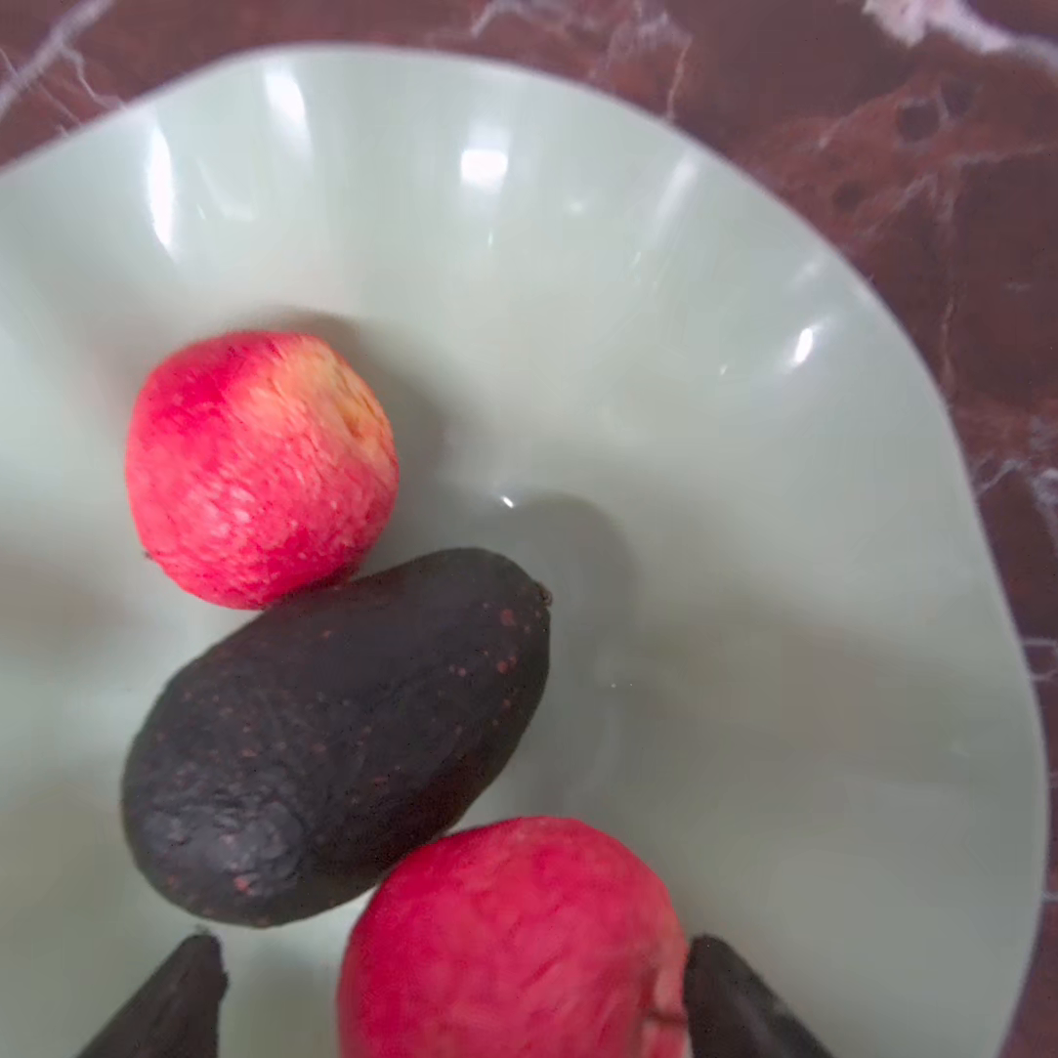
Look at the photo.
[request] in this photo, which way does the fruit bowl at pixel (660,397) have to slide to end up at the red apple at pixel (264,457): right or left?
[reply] left
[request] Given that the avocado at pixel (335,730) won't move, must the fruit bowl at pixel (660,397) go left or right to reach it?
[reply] left
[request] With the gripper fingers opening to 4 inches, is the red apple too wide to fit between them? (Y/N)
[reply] N
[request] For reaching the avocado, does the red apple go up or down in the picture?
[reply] down
